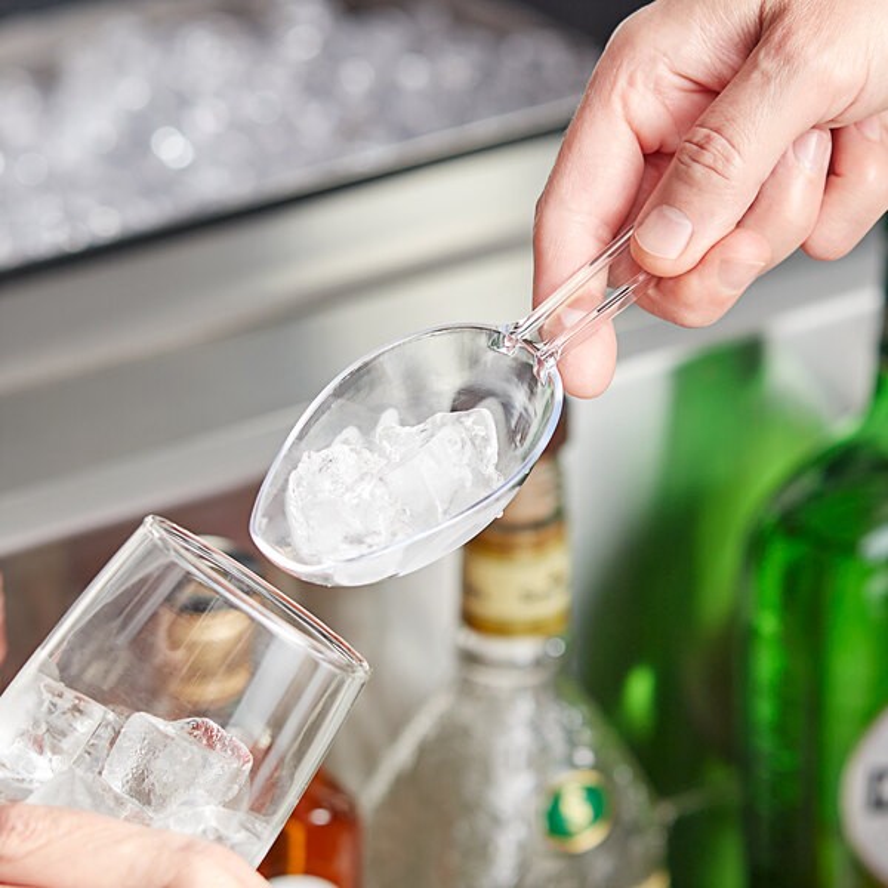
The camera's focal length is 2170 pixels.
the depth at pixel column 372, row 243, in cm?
77.2 centimetres
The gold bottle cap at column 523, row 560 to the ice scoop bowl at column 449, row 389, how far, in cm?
12.5 centimetres
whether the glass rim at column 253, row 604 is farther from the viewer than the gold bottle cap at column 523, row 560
nope
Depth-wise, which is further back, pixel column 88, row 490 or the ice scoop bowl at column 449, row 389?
pixel column 88, row 490
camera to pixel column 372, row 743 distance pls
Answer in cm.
80.5 centimetres
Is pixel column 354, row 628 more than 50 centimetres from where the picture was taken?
yep
